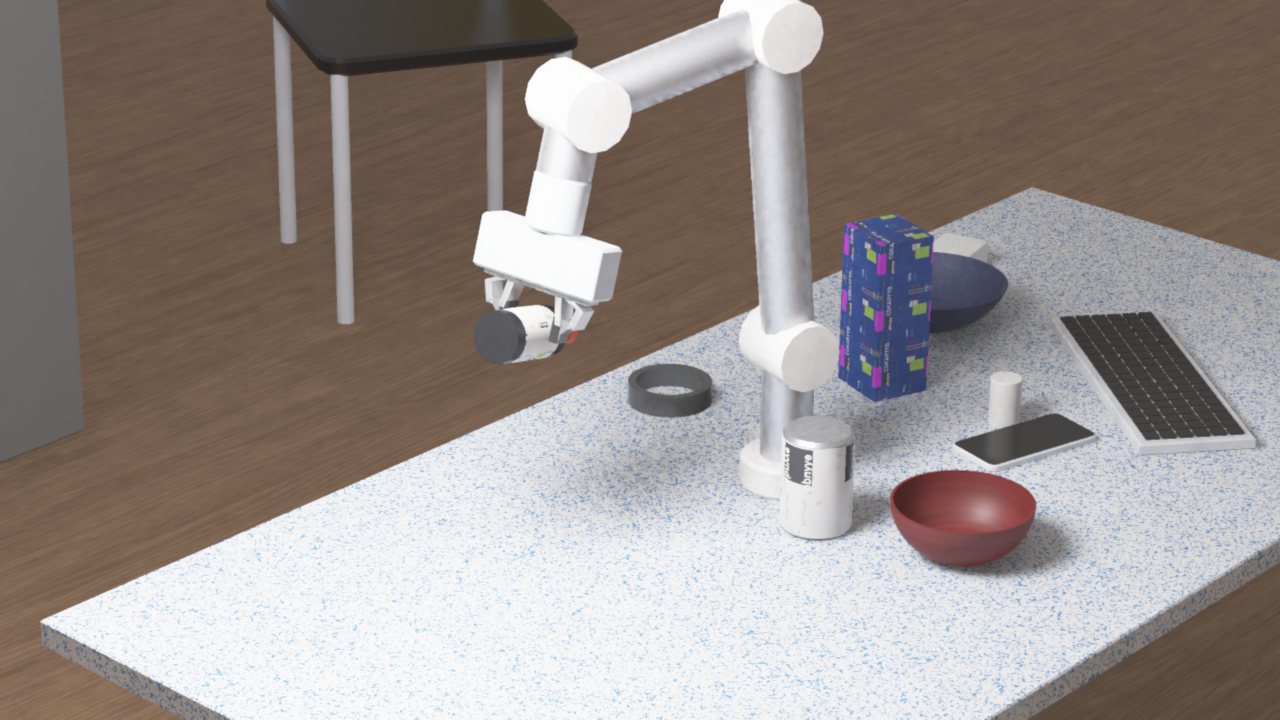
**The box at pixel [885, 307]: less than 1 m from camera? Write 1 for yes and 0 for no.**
0

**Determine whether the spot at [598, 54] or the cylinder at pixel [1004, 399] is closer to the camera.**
the cylinder at pixel [1004, 399]

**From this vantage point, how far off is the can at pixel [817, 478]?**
about 3.32 m

